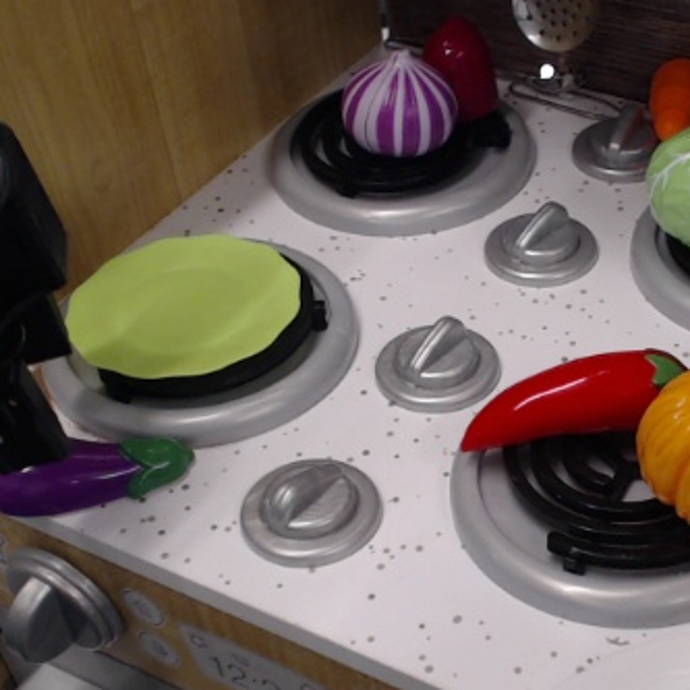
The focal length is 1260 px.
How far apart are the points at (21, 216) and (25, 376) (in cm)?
5.3
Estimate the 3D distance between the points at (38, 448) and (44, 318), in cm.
5.9
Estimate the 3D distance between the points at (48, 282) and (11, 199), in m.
0.033
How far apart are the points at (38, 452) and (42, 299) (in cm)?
6.2
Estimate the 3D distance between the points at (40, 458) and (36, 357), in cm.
5.9
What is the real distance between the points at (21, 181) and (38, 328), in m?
0.093
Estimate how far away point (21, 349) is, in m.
0.473
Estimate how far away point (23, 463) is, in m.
0.437
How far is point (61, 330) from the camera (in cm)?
47.1
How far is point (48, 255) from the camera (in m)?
0.399
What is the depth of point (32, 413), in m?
0.410
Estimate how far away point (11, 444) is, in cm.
42.9
